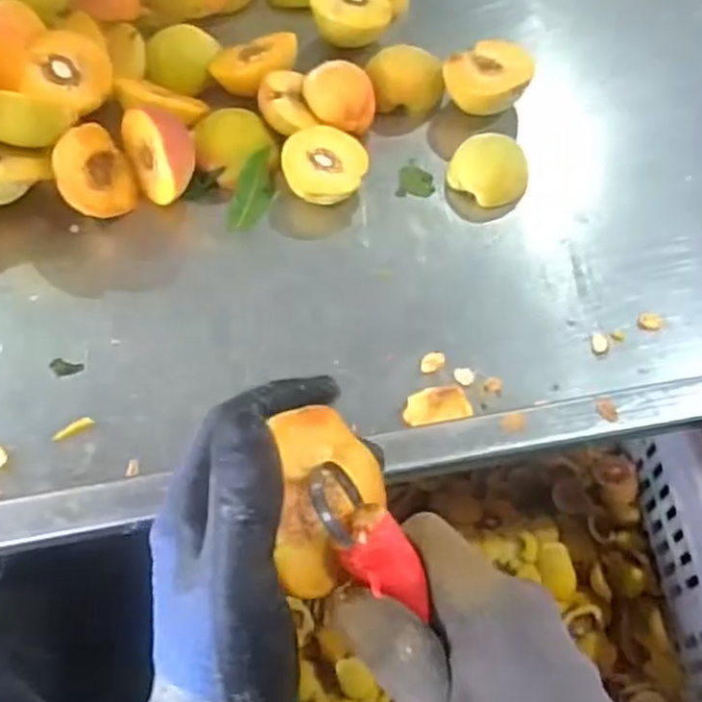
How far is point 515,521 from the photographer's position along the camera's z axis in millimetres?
635

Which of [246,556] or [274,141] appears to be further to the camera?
[274,141]

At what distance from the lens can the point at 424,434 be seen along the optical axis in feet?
1.21

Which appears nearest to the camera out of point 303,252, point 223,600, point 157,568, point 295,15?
point 223,600

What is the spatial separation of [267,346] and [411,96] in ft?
0.72

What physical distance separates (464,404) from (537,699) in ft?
0.62

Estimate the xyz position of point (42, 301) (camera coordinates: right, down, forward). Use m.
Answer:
(-0.195, -0.032, 0.476)

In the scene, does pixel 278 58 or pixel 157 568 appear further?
pixel 278 58

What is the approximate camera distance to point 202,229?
0.51m

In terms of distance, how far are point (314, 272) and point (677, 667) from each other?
409mm

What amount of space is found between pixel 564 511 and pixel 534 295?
0.821 feet

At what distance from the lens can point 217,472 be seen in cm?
25.2

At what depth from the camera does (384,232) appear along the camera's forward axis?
0.50 metres

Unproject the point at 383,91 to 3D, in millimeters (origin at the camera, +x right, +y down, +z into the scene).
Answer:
(24, -188, 538)

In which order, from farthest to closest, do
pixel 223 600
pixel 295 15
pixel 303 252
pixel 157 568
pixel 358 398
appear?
pixel 295 15 → pixel 303 252 → pixel 358 398 → pixel 157 568 → pixel 223 600

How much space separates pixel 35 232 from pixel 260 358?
0.19 meters

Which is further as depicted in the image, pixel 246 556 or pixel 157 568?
pixel 157 568

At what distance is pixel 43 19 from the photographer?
51.3cm

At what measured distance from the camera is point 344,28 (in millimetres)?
559

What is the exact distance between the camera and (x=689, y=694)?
56.3 centimetres

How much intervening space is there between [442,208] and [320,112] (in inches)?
4.38

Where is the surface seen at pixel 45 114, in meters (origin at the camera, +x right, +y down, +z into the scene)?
(-0.191, -0.148, 0.467)

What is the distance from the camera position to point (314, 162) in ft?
1.63
